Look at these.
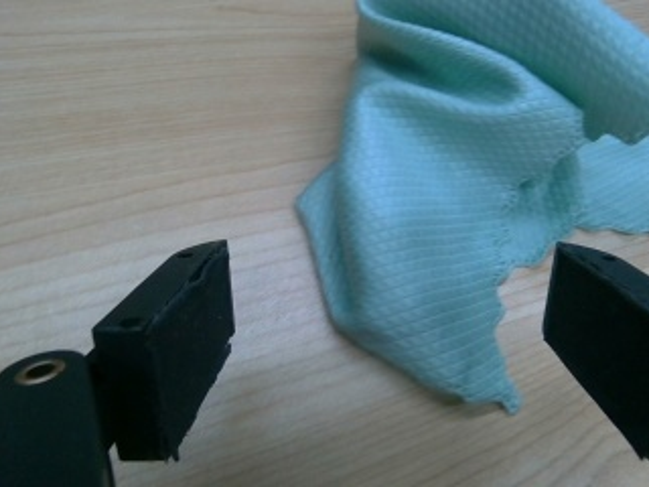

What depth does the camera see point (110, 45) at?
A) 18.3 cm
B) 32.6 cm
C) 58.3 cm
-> A
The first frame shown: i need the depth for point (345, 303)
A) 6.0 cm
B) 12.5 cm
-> B
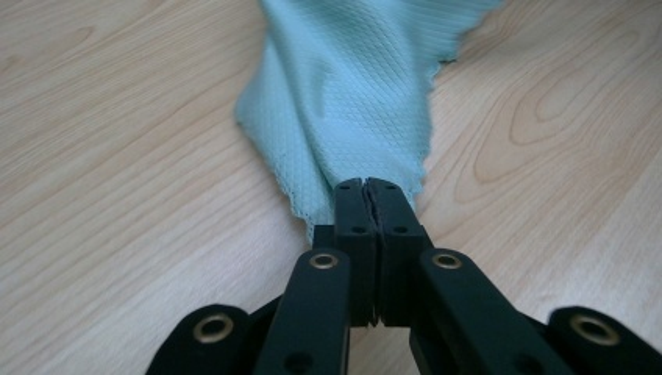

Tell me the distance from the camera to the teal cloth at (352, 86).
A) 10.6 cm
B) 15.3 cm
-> B
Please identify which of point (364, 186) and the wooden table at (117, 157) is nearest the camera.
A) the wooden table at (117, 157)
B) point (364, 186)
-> B
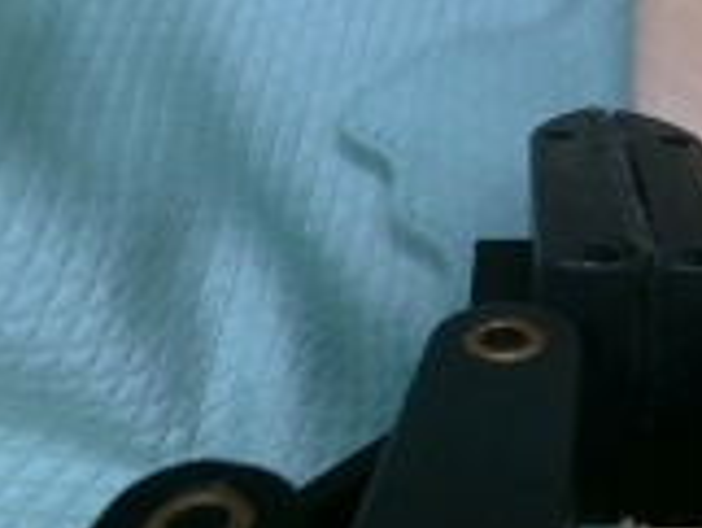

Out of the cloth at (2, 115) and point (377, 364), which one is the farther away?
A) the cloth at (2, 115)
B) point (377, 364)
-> A
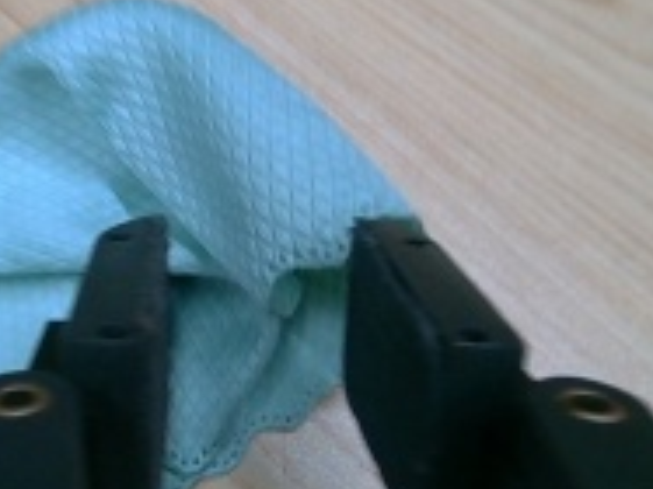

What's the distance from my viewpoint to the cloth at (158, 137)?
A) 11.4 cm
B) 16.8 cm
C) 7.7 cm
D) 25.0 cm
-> A
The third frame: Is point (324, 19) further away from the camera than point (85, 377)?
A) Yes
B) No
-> A
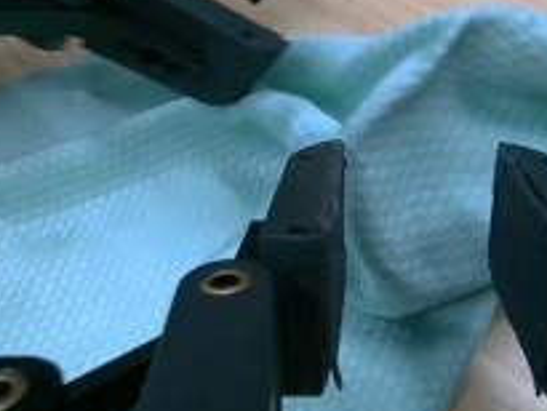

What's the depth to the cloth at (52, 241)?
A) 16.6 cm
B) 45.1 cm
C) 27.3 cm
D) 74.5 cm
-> A
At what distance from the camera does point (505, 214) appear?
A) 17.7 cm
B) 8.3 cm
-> B
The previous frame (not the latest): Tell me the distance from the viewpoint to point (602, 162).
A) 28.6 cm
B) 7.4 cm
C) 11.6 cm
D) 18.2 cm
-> D
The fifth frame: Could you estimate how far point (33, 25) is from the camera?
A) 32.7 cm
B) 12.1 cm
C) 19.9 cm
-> B
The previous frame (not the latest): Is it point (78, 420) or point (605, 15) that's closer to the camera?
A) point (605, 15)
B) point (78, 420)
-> B
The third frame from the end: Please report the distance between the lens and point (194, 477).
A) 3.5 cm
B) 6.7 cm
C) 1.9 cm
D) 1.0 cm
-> B
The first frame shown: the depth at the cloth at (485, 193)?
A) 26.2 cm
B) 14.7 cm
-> B
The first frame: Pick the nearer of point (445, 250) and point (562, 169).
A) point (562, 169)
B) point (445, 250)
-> B
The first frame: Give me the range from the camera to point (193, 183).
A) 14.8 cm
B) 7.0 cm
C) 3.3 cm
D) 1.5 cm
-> A
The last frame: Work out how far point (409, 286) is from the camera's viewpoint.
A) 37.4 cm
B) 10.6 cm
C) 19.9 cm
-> B
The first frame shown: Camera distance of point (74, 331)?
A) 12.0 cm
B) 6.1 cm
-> A
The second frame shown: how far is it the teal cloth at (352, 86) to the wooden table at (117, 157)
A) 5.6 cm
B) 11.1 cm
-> B
